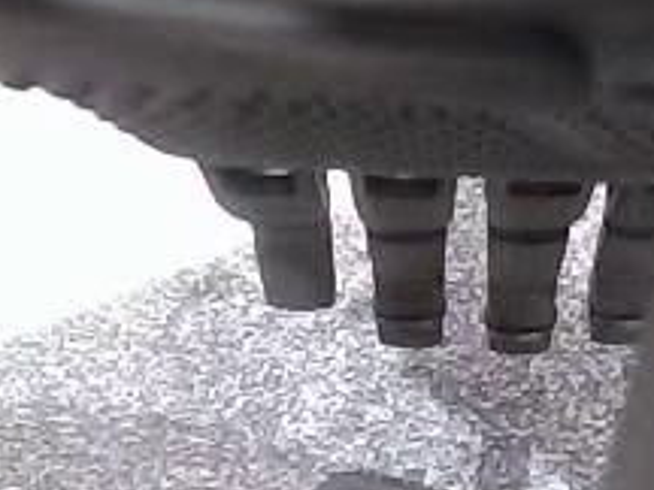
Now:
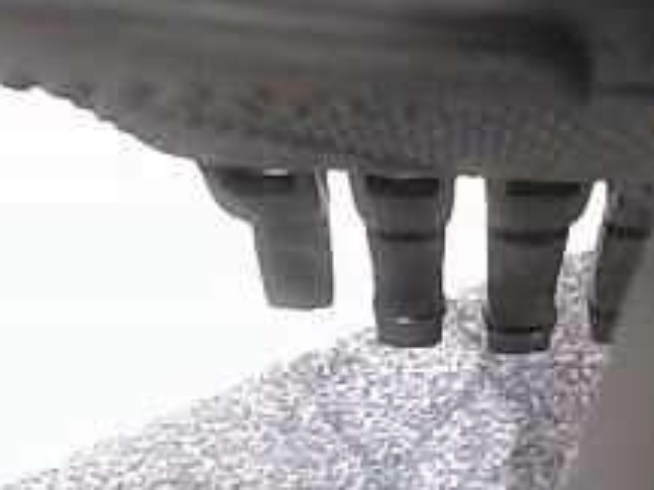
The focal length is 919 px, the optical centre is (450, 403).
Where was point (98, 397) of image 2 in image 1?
out of view
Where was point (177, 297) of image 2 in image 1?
[40, 209]
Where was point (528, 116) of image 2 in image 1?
on the gripper
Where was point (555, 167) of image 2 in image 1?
on the gripper
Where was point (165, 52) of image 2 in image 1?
on the gripper
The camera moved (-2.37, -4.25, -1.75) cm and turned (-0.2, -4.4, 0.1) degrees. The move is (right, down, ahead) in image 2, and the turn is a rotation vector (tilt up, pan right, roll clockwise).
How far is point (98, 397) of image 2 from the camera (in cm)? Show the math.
In image 1: out of view, so can't triangulate
Estimated depth ≈ 50.0 cm
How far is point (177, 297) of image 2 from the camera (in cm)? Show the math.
In image 1: (40, 209)
Lens distortion: small
With the camera's turn undone = (40, 209) rotated by (0.2, 4.4, -0.1) degrees = (121, 212)
Disparity in y = 212 − 297 = -85 px
Pixels from centre = 212 − 403 = -191 px
Depth = (focal length × move down − pixels from centre × move ahead) / disparity = (919 × (-4.25) − (-191) × (-1.75)) / (-85) = (-3905.75 − 334.25) / (-85) = -4240 / (-85) = 49.9 cm
